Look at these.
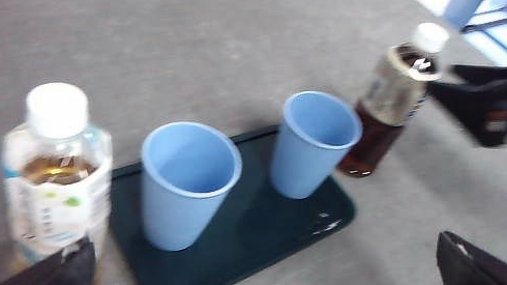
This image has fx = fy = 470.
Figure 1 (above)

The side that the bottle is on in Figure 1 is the right.
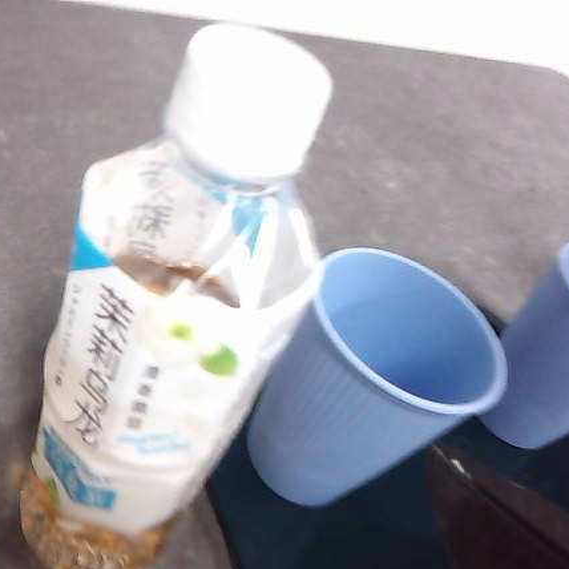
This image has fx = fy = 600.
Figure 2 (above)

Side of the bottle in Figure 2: left.
